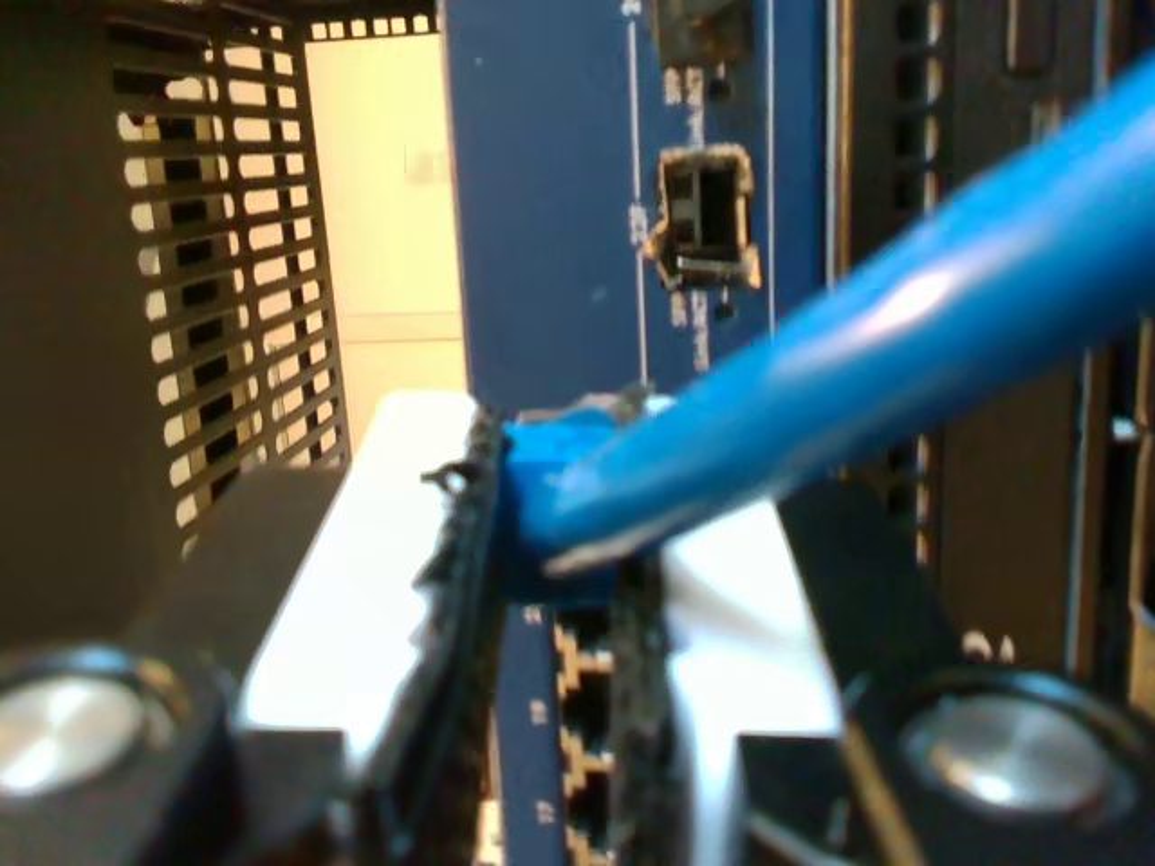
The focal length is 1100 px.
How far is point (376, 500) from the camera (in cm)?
8.9
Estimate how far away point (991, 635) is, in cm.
12.3
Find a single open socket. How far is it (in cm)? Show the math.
Pixel: (704, 217)
Endpoints: (691, 147), (703, 291)
Apparent size = √((703 - 691)² + (291 - 147)²) = 144 px
Actual size ≈ 1.6 cm
Depth = focal length × actual size / apparent size = 1100 × 1.6 / 144 = 12.2 cm
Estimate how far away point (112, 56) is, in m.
0.338
